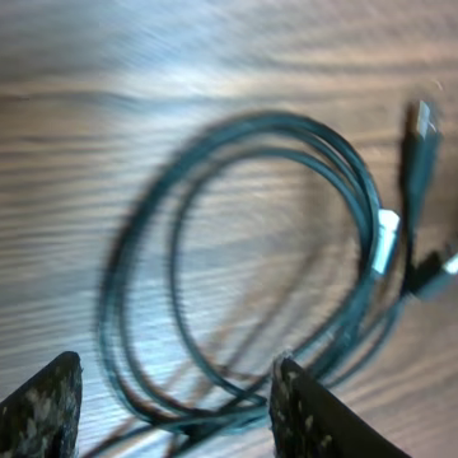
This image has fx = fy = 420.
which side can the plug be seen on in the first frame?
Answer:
Right
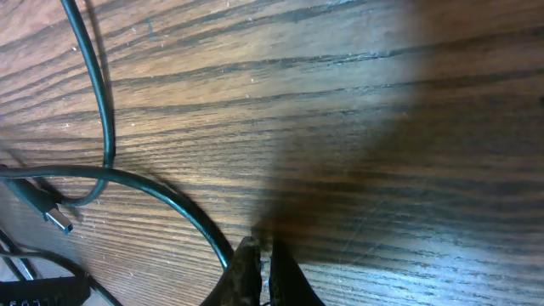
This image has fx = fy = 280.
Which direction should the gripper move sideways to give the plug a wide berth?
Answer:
Right
